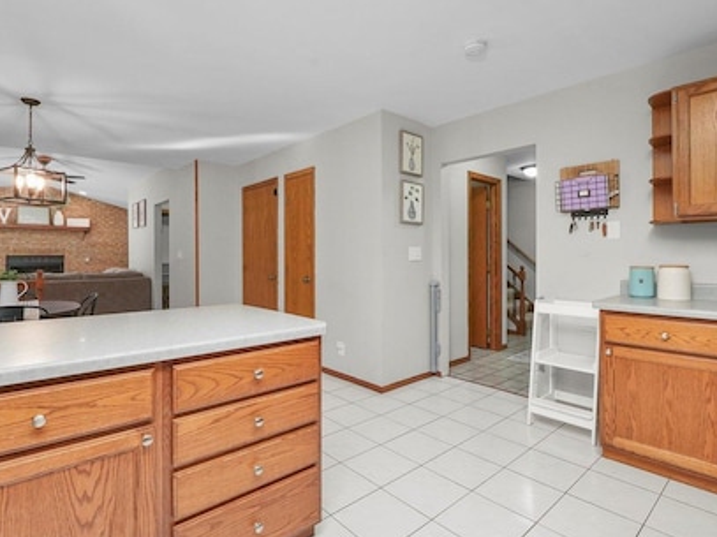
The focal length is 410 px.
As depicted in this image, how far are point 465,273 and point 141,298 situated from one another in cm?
500

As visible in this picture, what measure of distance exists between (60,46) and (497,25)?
2.60 metres

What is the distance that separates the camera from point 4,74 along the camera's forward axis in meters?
2.78

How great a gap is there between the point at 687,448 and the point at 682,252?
3.78 feet

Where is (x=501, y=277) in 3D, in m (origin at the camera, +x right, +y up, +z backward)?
(1.75, -0.09, -5.11)

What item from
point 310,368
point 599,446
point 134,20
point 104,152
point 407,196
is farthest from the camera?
point 104,152

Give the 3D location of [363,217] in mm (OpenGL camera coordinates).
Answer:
(43, 467, -3673)

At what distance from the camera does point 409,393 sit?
356 cm

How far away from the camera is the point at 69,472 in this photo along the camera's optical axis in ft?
3.72

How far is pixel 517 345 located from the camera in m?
5.33

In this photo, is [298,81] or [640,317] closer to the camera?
[640,317]

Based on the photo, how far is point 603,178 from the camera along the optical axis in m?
2.83

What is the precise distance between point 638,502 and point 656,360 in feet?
2.28

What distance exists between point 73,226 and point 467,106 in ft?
34.1

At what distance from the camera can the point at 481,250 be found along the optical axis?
5016 millimetres

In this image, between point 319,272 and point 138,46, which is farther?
point 319,272

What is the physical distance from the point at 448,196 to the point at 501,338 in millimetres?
2038

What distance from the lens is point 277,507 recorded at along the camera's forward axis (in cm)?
159

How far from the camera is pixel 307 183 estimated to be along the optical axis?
436 centimetres

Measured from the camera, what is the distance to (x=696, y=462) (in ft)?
6.87

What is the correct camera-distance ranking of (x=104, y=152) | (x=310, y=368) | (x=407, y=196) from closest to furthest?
(x=310, y=368) → (x=407, y=196) → (x=104, y=152)

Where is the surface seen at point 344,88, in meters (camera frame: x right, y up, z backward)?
(-0.11, 1.38, -3.10)

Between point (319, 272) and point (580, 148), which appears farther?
point (319, 272)
